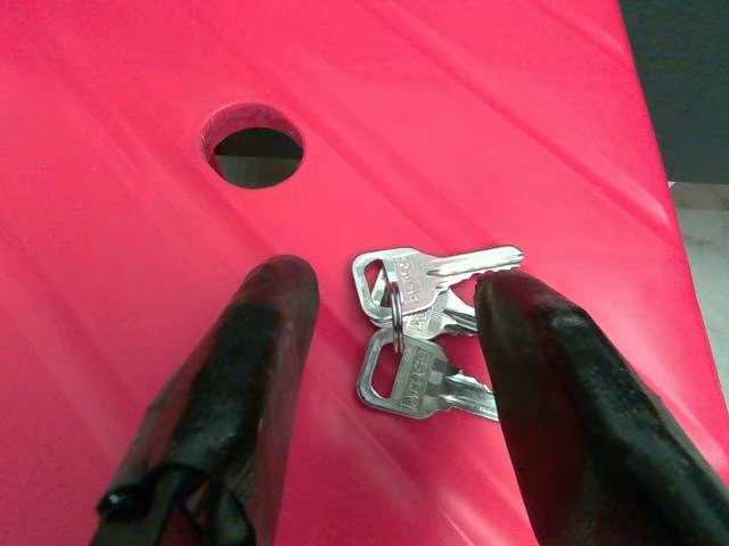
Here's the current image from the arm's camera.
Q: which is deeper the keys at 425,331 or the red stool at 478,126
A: red stool
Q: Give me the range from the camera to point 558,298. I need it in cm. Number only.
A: 8
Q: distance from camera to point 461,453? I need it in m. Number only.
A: 0.10
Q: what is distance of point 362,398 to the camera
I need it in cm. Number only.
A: 11
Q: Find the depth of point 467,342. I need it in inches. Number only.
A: 5
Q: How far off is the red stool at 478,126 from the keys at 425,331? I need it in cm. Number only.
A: 7
